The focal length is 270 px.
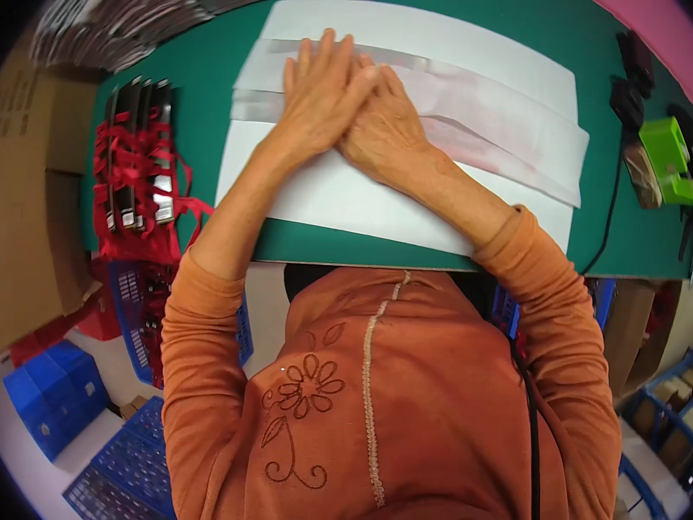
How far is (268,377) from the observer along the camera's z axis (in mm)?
209

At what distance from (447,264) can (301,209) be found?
175mm

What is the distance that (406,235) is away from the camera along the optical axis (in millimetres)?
277

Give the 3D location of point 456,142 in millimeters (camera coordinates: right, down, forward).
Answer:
(117, -128, 250)

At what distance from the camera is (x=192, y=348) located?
201 mm

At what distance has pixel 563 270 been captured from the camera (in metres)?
0.188

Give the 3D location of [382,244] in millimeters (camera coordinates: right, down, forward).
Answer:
(38, -16, 286)

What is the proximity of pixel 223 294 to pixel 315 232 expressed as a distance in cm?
11.9

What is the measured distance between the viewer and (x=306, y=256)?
29.9 cm

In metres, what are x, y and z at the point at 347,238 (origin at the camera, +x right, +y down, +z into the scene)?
(0.001, -0.024, 0.289)

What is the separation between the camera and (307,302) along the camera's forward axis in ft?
1.295

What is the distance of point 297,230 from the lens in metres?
0.295

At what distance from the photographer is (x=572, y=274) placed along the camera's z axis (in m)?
0.189

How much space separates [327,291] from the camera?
15.20 inches

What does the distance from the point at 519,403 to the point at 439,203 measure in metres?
0.183
